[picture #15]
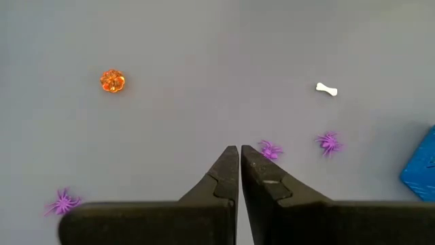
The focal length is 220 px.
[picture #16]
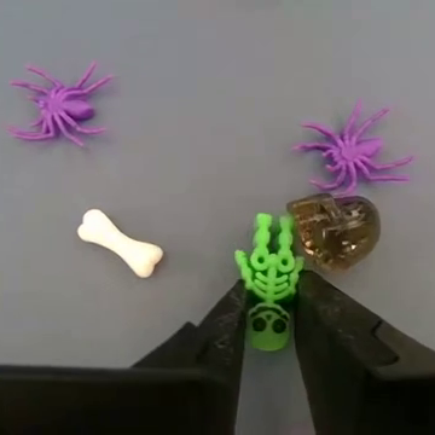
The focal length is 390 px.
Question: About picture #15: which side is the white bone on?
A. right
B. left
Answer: A. right

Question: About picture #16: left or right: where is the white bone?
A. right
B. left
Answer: B. left

